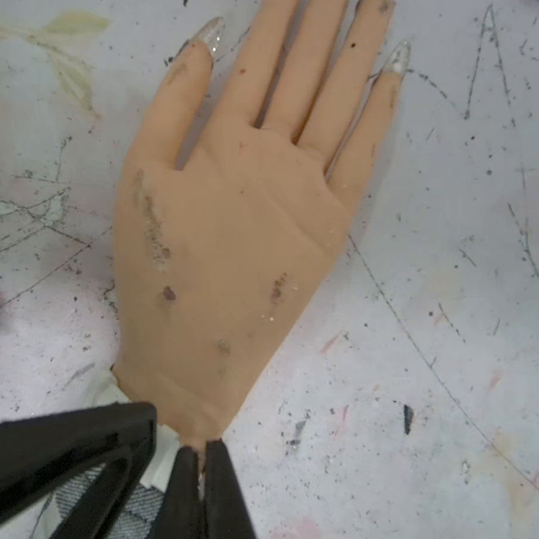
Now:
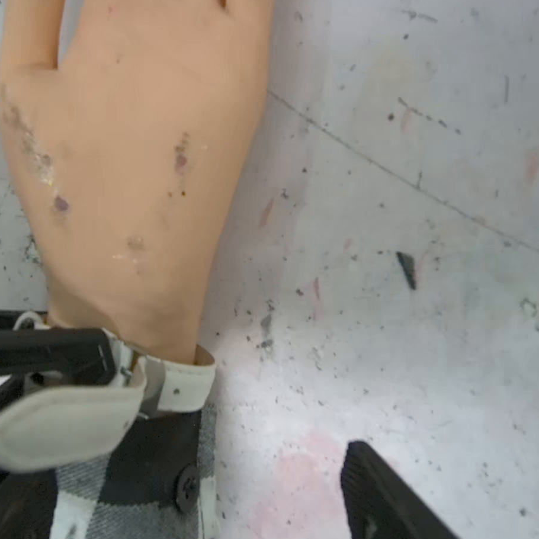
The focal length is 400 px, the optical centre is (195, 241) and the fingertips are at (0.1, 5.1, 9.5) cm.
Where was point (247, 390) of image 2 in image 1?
[266, 474]
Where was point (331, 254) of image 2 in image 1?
[363, 391]
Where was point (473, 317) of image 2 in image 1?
[434, 463]
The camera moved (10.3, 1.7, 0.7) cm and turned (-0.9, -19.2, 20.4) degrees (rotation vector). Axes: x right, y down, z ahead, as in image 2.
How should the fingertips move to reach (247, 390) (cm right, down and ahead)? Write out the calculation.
In image 1: (266, 474)
Lens distortion: small
Corrected for the turn = (266, 474) rotated by (0.9, 19.2, -20.4) degrees = (509, 432)
Shift in x = 509 - 247 = 262 px
Pixels from centre = 509 - 195 = 314 px
Depth = (focal length · move right - pixels from centre · move ahead) / shift = (400 · 10.3 - 314 · 0.7) / 262 = (4120 - 219.8) / 262 = 3900.2 / 262 = 14.9 cm
Right of the camera ≈ 2.0 cm
Down from the camera ≈ 5.2 cm
From the fingertips = (right, down, depth) - fingertips = (2.0, 5.2, 14.9) - (0.1, 5.1, 9.5) = (1.9, 0.1, 5.4) cm
Between the fingers? no
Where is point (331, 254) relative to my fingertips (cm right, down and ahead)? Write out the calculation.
In image 1: (363, 391)
Lens distortion: small
Corrected for the turn = (363, 391) rotated by (0.9, 19.2, -20.4) degrees = (609, 309)
Shift in x = 609 - 331 = 278 px
Pixels from centre = 609 - 195 = 414 px
Depth = (focal length · move right - pixels from centre · move ahead) / shift = (400 · 10.3 - 414 · 0.7) / 278 = (4120 - 289.8) / 278 = 3830.2 / 278 = 13.8 cm
Right of the camera = (x - centre x) · depth / focal length = (331 - 195) · 13.8 / 400 = 4.7 cm
Down from the camera = (y - centre y) · depth / focal length = (254 - 241) · 13.8 / 400 = 0.4 cm
From the fingertips = (right, down, depth) - fingertips = (4.7, 0.4, 13.8) - (0.1, 5.1, 9.5) = (4.6, -4.7, 4.3) cm
Between the fingers? no
